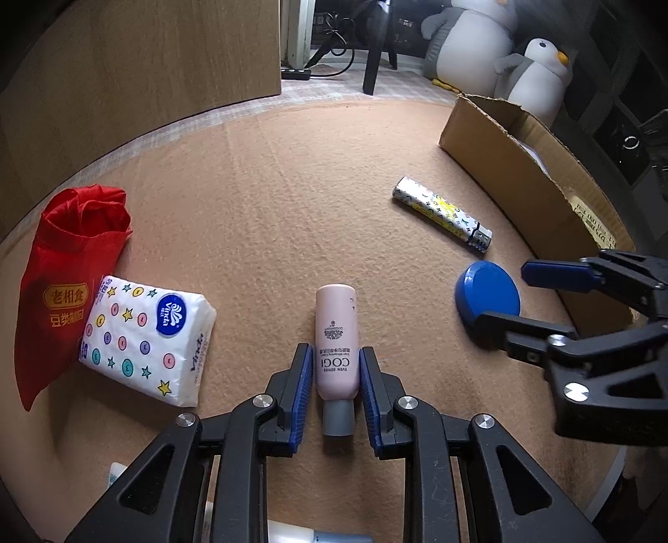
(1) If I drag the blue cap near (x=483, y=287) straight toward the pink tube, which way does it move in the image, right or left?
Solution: left
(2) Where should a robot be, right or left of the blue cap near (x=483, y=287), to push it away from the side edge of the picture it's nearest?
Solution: right
